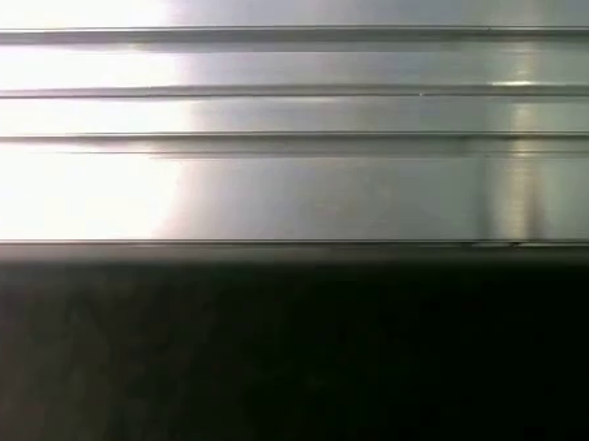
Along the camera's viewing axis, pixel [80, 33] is 0.206 m out.
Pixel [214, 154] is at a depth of 0.206 m.
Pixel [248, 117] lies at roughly 0.204 m from the camera.
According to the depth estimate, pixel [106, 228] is 0.207 m from the camera.
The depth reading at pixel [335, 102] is 0.201 m.
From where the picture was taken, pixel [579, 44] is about 0.191 m away.
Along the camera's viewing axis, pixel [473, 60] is 0.195 m out.
